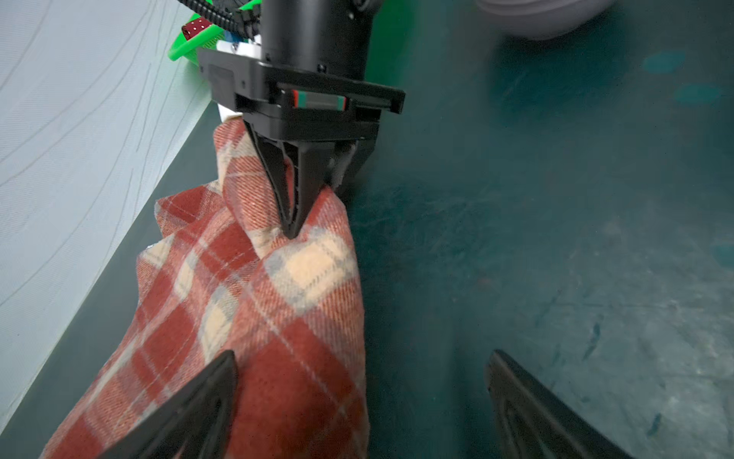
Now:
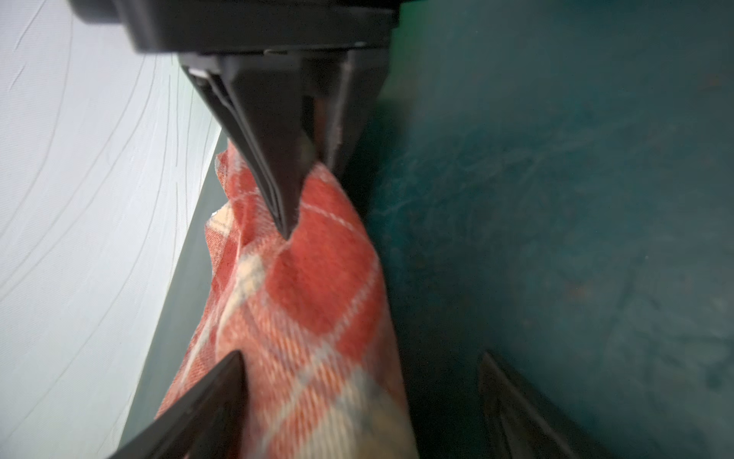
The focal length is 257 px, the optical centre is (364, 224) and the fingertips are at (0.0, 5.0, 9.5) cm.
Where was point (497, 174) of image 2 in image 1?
[445, 209]
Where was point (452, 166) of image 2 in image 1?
[417, 200]
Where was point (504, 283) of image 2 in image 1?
[444, 276]
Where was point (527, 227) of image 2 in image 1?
[459, 243]
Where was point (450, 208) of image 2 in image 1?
[414, 227]
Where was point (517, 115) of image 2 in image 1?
[460, 176]
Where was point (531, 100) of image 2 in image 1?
[469, 169]
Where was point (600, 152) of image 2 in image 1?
[502, 206]
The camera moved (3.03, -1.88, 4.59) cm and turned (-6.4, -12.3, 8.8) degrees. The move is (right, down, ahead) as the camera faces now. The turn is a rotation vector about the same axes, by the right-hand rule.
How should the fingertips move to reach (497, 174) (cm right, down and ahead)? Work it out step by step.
Same point in image 1: (445, 209)
Lens distortion: small, but non-square pixels can throw off triangulation
Depth by eye ~ 11.1 cm
Right of the camera ~ 5.8 cm
Down from the camera ~ -2.0 cm
Offset = (right, down, depth) - fingertips = (5.8, -2.0, 11.1) - (0.0, 5.0, 9.5) = (5.8, -7.0, 1.6) cm
Between the fingers? no
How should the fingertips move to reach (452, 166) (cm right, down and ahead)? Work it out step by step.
Same point in image 1: (417, 200)
Lens distortion: small
With the camera's turn undone = (417, 200) rotated by (6.4, 12.3, -8.8) degrees = (473, 155)
Shift in x = 473 - 452 = 21 px
Pixels from centre = 473 - 364 = 109 px
Depth = (focal length * move right - pixels from centre * move ahead) / shift = (257 * 3.03 - 109 * 4.59) / 21 = (778.71 - 500.31) / 21 = 278.4 / 21 = 13.3 cm
Right of the camera ~ 4.6 cm
Down from the camera ~ -2.8 cm
Offset = (right, down, depth) - fingertips = (4.6, -2.8, 13.3) - (0.0, 5.0, 9.5) = (4.6, -7.8, 3.8) cm
Between the fingers? no
